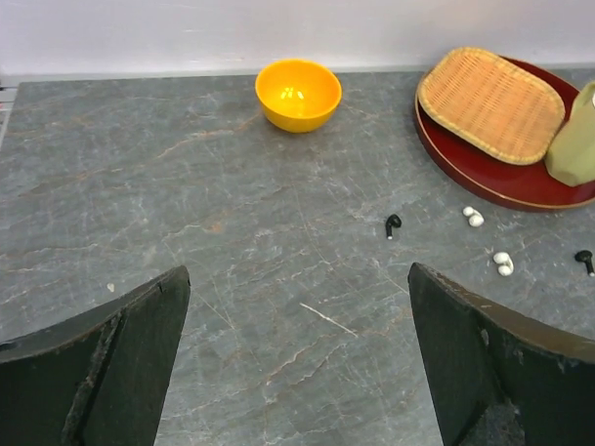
Depth-wise, of pixel x=160, y=373 and pixel x=585, y=193, the nearer is pixel x=160, y=373.
From the camera, pixel x=235, y=79 is more distant than pixel x=409, y=425 by 8.7 in.
The image puts pixel x=356, y=201 at a depth of 19.1 in.
Checking pixel x=549, y=417 against pixel x=327, y=198, the one with less depth is pixel x=549, y=417.
